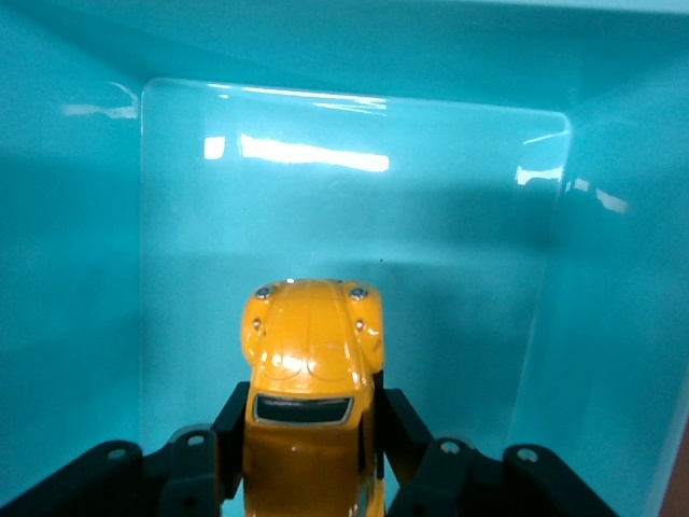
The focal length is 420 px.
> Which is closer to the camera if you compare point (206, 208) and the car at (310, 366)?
The car at (310, 366)
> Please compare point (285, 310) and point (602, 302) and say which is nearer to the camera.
Point (285, 310)
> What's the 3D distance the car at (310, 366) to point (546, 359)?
~138 mm
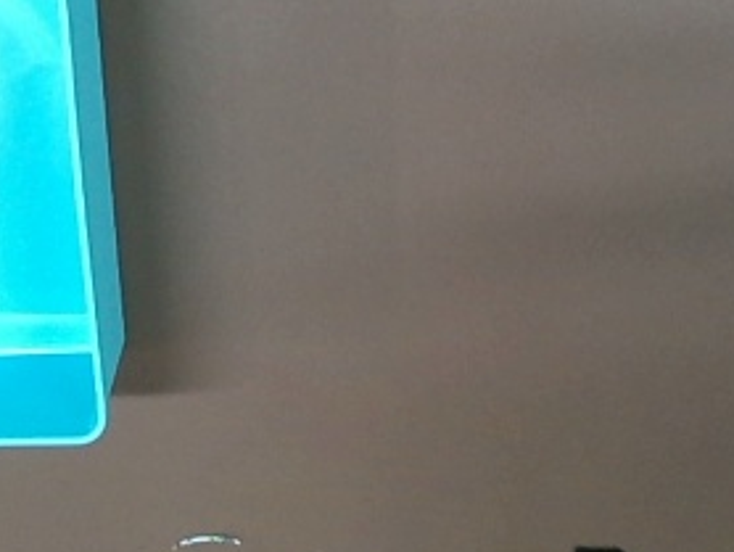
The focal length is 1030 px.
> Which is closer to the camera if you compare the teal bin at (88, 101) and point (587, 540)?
The teal bin at (88, 101)
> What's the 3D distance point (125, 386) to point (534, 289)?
~252 mm
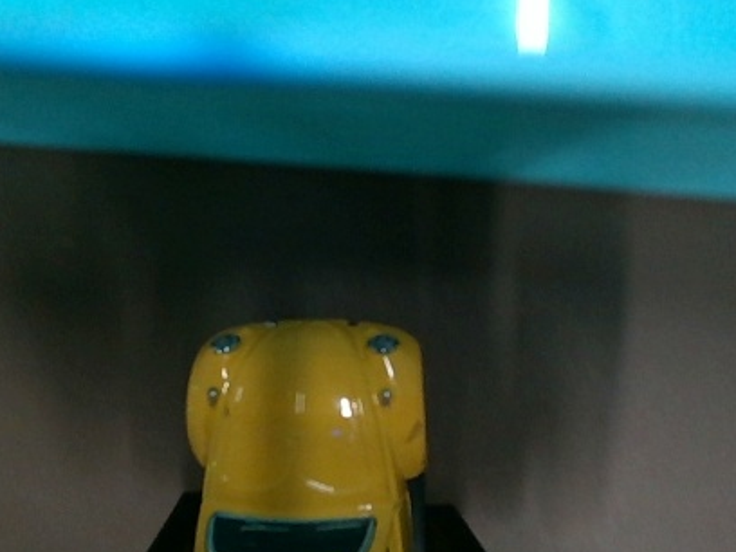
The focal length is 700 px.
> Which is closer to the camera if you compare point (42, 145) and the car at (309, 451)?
The car at (309, 451)
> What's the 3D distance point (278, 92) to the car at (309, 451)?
~76 mm
